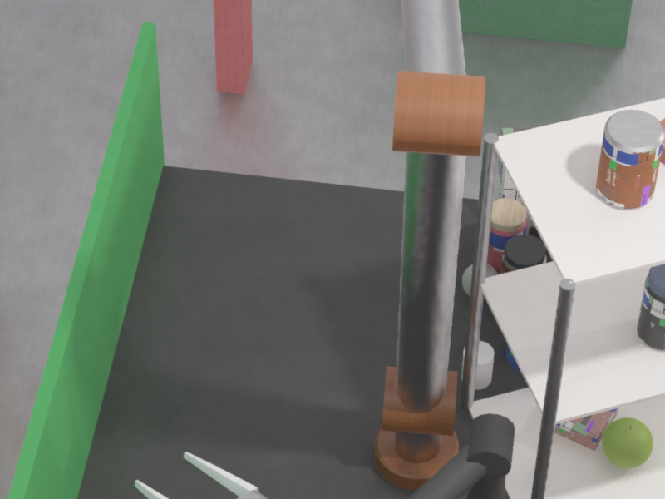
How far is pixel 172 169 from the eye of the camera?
3599mm

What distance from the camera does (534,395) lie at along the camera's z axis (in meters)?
2.942

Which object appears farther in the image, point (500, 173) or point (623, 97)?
point (623, 97)

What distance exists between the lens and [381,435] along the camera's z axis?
3205 mm

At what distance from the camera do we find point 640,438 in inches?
124.51

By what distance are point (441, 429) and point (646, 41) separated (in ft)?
7.211

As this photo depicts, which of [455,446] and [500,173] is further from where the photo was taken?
[500,173]

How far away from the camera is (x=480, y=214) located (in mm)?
2960

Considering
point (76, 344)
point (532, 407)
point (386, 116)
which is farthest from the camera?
point (386, 116)

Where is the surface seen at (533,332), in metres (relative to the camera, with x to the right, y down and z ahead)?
(0.272, 0.112, 3.011)

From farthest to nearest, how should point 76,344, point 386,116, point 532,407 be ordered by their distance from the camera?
1. point 386,116
2. point 532,407
3. point 76,344

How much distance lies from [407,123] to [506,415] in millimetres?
885

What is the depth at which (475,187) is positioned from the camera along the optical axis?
4778 millimetres

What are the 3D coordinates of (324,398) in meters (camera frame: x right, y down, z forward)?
(-0.012, 0.221, 3.292)

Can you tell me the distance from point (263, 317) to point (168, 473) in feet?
1.057

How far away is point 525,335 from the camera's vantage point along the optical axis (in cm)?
300.7

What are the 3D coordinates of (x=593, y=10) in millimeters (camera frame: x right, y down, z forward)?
(586, -537, 4993)

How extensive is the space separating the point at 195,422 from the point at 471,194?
162.9 cm

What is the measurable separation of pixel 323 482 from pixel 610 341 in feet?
1.578

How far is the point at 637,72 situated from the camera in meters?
5.019

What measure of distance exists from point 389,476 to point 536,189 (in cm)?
57.9

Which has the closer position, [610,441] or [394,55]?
[610,441]

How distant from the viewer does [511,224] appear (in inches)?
131.99
